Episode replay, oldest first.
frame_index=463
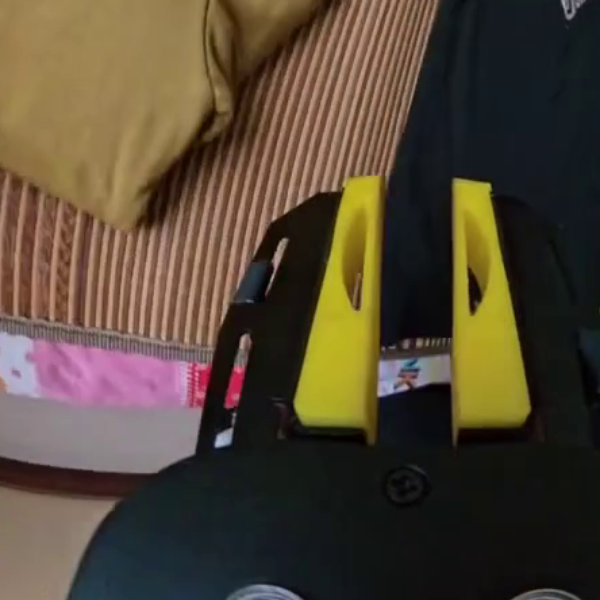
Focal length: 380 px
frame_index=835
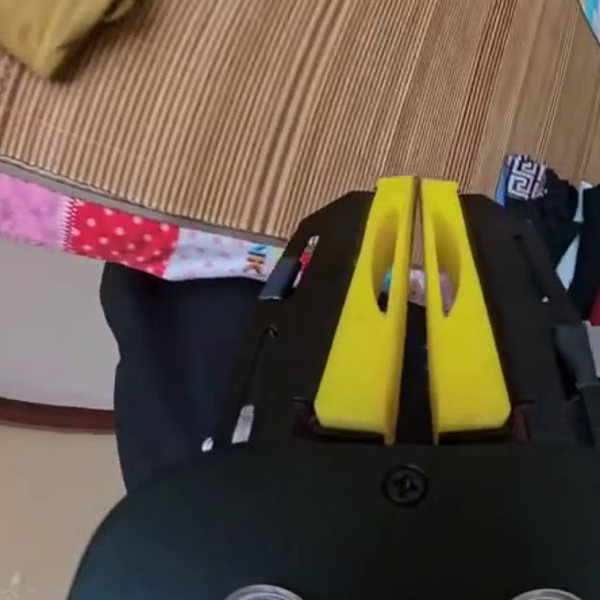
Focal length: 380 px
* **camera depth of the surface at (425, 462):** 5.6 cm
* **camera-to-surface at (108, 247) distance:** 41.1 cm
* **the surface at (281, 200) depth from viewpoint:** 47.8 cm
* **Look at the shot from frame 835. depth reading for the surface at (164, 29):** 32.6 cm
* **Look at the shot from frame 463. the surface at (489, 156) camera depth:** 36.6 cm
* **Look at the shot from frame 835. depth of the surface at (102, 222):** 38.8 cm
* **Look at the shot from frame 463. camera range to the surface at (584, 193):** 47.6 cm
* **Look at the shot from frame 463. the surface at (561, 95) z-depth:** 38.7 cm
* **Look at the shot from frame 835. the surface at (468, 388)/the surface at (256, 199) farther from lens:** the surface at (256, 199)
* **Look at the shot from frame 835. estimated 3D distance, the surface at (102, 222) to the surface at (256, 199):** 18.0 cm
